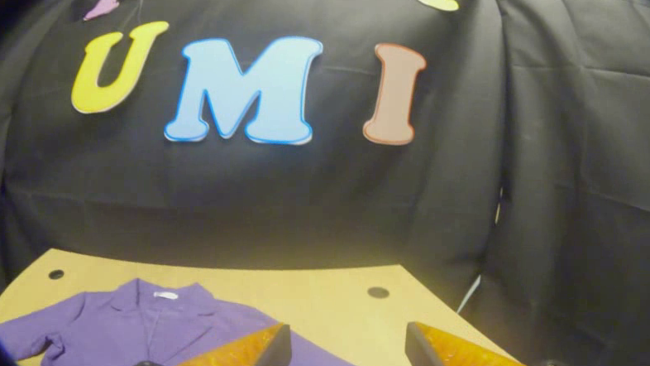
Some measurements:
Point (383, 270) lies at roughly 65.5 cm from the camera.
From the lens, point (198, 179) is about 58.4 cm away.
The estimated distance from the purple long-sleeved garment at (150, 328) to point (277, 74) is 65.4 cm.
